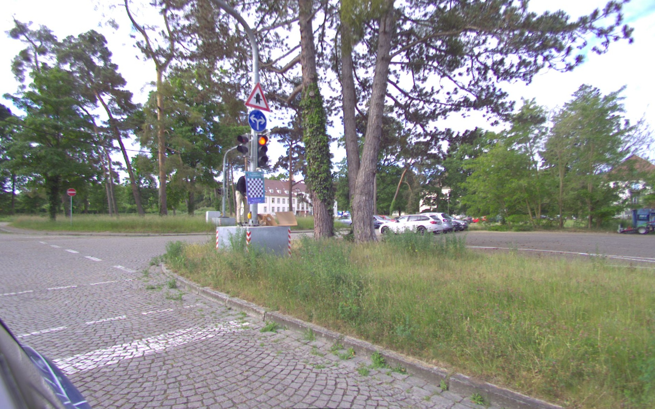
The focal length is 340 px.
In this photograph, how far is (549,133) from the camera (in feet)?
85.2

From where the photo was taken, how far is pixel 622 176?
71.4ft

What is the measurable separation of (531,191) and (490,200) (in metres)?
3.56

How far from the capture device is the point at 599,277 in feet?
19.6

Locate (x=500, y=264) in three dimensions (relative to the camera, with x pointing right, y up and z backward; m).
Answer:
(3.84, -1.29, -7.31)

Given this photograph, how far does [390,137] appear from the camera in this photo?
1515 cm

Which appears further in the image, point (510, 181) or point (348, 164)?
point (510, 181)

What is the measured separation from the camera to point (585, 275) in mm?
6090

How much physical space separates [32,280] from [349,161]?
30.2ft

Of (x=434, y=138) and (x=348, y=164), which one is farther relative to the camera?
(x=434, y=138)

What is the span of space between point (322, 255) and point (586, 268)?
527 centimetres

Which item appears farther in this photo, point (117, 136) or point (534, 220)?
point (117, 136)

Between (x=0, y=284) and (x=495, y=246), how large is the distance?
14.5 metres

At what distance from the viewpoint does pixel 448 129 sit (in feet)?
47.2

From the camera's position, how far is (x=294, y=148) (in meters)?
43.3

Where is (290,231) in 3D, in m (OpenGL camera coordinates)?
(-0.86, -0.75, -9.19)

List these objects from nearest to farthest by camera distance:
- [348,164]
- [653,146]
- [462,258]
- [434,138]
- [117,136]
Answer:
[462,258] → [348,164] → [434,138] → [653,146] → [117,136]

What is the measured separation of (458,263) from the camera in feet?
25.6

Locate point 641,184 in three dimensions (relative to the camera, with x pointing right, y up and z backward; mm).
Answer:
(20722, 1217, -22082)

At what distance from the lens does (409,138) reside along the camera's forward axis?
48.7 feet

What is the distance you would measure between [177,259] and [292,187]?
3476cm

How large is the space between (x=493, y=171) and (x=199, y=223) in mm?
25134

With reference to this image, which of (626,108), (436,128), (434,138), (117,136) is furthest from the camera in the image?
(117,136)
